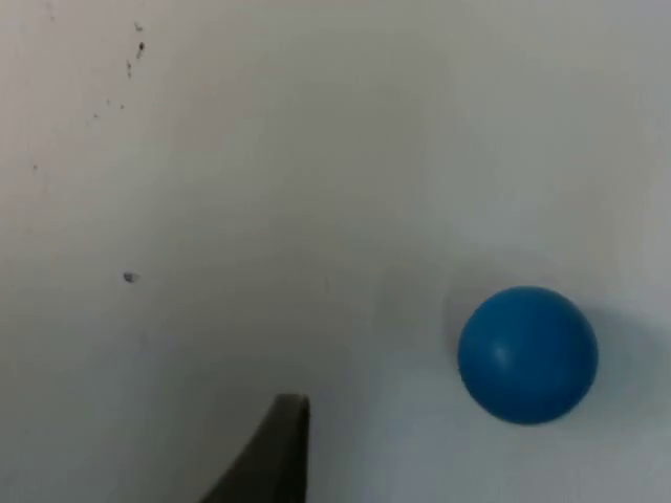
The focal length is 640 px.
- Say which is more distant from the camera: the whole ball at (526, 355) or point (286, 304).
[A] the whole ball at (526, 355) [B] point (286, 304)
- [B] point (286, 304)
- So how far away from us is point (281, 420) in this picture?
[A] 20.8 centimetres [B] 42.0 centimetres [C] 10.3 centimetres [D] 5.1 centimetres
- [C] 10.3 centimetres
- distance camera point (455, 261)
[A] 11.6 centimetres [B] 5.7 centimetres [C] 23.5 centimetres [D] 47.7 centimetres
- [C] 23.5 centimetres
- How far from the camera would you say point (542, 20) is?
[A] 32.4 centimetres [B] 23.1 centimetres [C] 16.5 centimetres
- [B] 23.1 centimetres
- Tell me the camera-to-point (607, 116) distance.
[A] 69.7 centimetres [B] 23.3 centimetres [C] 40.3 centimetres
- [B] 23.3 centimetres
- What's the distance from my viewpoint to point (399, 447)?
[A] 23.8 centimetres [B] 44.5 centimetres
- [A] 23.8 centimetres
